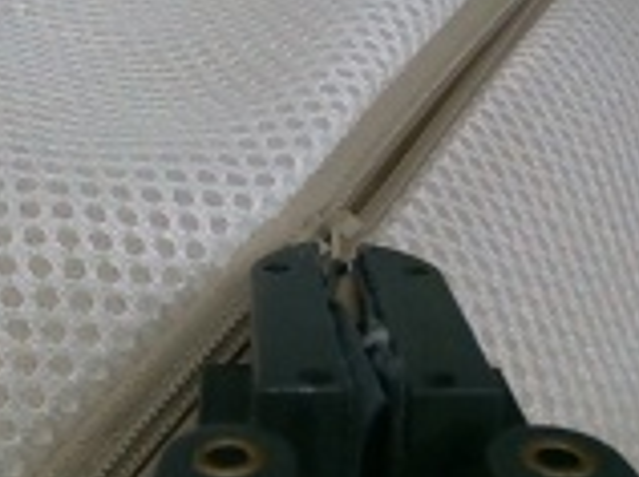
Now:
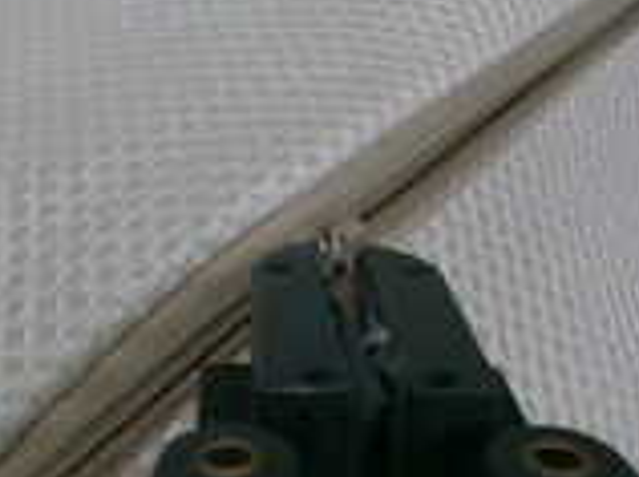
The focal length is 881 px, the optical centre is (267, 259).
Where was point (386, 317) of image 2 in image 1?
on the gripper
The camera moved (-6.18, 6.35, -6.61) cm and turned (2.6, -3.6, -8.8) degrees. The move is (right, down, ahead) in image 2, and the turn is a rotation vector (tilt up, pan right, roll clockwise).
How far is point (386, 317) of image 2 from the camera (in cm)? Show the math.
Same point in image 1: it moves with the camera, so can't triangulate
Depth by eye ≈ 9.0 cm
